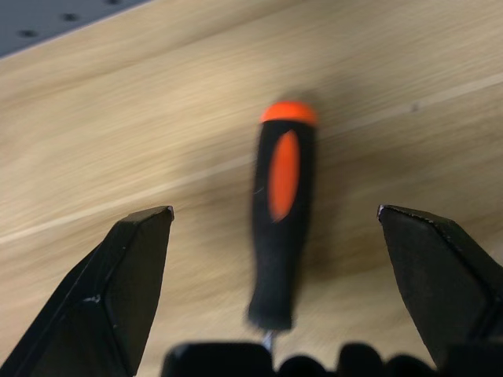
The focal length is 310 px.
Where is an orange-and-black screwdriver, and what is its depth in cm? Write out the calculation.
Pixel: (285, 159)
Edges: (253, 223), (307, 228)
Size in the image = sqrt((307 - 253)**2 + (228 - 223)**2) = 54 px
Actual size ~ 2.2 cm
Distance = focal length * actual size / size in the image = 310 * 2.2 / 54 = 12.6 cm
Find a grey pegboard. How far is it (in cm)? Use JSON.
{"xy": [28, 21], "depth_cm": 16.0}
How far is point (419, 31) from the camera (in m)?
0.140
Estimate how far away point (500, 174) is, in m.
0.124
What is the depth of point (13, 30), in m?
0.163
